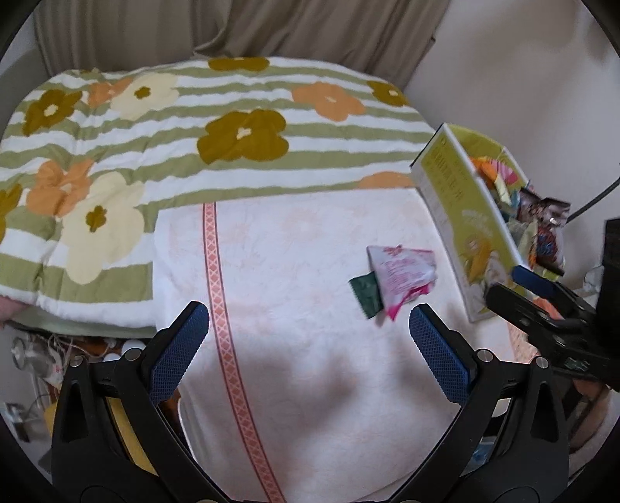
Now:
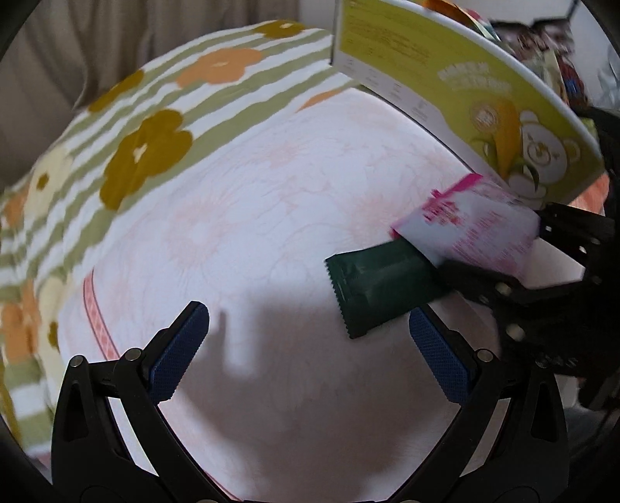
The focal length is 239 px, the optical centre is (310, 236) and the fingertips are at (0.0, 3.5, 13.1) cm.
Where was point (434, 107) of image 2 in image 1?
[451, 226]
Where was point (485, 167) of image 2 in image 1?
[462, 272]
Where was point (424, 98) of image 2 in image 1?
[448, 218]
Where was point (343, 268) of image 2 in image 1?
[359, 284]
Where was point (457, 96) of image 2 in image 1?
[464, 227]
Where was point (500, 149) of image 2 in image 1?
[473, 265]
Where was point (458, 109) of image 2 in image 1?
[462, 234]
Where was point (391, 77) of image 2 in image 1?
[438, 197]
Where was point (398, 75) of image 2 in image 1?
[442, 198]
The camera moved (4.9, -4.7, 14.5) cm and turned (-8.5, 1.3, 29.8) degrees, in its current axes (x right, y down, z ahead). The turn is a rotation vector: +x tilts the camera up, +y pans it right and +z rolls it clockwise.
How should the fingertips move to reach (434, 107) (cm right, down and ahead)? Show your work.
Same point in image 1: (451, 226)
Lens distortion: too large to triangulate
Depth ≈ 18.3 cm
Right of the camera ≈ 12.0 cm
Down from the camera ≈ -12.5 cm
Offset = (right, down, depth) - fingertips = (12.0, -12.5, 18.3) - (0.0, 3.5, 13.1) = (12.0, -16.0, 5.2) cm
Between the fingers? no
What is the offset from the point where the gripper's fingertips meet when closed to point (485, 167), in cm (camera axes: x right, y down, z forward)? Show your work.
Same point in image 1: (462, 272)
Lens distortion: too large to triangulate
Depth ≈ 17.7 cm
Right of the camera ≈ 16.8 cm
Down from the camera ≈ -6.7 cm
Offset = (right, down, depth) - fingertips = (16.8, -6.7, 17.7) - (0.0, 3.5, 13.1) = (16.8, -10.2, 4.6) cm
Between the fingers? no
